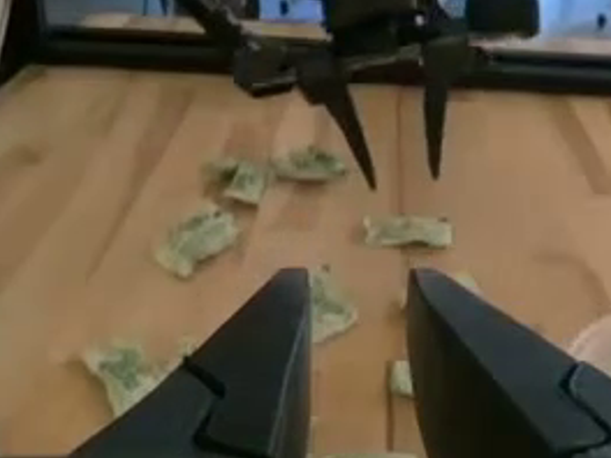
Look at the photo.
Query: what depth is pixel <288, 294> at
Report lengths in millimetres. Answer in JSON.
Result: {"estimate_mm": 97}
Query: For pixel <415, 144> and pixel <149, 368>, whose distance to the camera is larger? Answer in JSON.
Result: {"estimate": "pixel <415, 144>"}
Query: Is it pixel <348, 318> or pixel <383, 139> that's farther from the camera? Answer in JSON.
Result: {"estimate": "pixel <383, 139>"}
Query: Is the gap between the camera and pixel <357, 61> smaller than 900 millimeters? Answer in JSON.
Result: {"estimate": true}
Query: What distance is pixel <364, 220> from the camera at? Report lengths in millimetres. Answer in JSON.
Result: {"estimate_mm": 513}
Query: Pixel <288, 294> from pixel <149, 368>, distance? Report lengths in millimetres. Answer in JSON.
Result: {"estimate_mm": 297}
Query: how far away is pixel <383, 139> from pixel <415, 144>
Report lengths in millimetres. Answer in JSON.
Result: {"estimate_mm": 27}
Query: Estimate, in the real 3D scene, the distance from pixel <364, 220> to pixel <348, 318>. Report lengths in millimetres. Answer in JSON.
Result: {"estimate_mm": 107}
